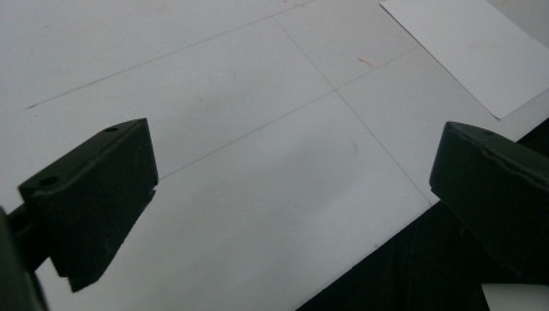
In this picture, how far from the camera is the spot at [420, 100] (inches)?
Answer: Approximately 8.8 inches
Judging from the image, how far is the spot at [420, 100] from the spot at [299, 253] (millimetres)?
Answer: Approximately 154 millimetres
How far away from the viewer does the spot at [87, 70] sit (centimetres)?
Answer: Approximately 20.5 centimetres
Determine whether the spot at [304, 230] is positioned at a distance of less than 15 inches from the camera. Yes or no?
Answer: Yes
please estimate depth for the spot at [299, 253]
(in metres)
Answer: Approximately 0.165 metres
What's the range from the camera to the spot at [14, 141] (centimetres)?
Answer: Approximately 17.7 centimetres
